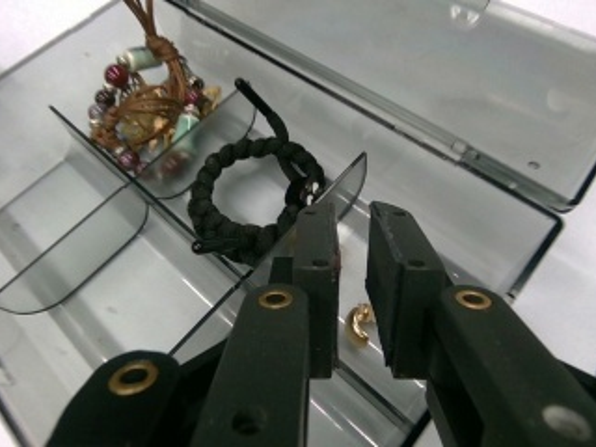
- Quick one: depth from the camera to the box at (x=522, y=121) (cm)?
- ~16.5 cm
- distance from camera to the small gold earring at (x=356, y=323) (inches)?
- ~5.1 in
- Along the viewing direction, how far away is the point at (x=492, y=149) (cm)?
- ~16.1 cm
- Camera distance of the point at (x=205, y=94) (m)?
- ~0.175 m
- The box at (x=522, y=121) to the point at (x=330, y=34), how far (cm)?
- ~10.3 cm
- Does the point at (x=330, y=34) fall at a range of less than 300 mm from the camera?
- yes
